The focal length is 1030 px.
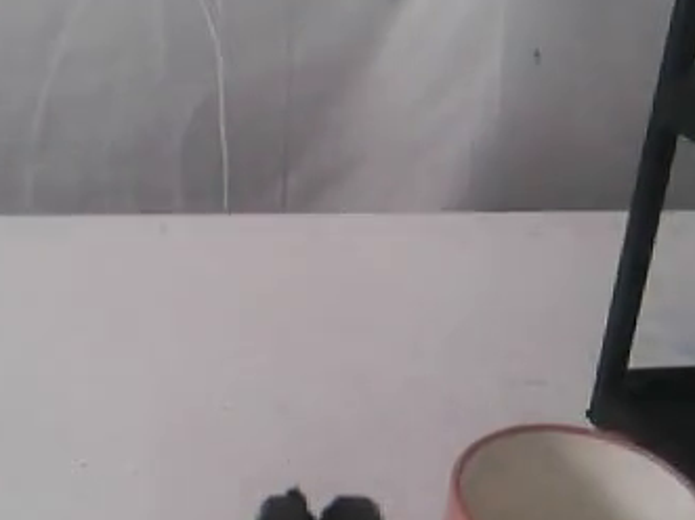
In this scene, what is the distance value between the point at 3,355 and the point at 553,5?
454mm

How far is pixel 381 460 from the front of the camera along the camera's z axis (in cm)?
47.4

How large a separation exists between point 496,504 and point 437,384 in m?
0.199

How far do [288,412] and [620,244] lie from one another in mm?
345

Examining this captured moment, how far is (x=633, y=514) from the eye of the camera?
1.116 feet

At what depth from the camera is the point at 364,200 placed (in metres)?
0.805

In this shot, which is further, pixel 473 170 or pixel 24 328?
pixel 473 170

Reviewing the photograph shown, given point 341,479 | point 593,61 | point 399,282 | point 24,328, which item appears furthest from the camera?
point 593,61

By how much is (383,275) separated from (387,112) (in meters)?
0.156

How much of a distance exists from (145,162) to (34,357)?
10.37 inches

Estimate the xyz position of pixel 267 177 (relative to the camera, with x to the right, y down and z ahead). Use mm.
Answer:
(-61, -63, 787)

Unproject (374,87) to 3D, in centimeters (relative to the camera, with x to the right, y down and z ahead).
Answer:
(2.0, -12.7, 76.3)

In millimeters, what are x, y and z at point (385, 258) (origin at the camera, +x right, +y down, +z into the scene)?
(26, -1, 701)

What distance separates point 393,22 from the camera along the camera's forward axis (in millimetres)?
743

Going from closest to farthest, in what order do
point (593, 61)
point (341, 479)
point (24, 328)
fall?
point (341, 479) < point (24, 328) < point (593, 61)

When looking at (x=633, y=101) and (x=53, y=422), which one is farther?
(x=633, y=101)

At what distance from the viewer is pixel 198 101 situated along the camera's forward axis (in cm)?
75.3

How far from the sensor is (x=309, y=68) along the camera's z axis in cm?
75.1

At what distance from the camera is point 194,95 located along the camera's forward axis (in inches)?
29.55

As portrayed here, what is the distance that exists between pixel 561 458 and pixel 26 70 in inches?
20.62

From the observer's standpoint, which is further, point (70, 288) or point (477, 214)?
point (477, 214)

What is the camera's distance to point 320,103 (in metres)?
0.765

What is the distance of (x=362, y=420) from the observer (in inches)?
19.90
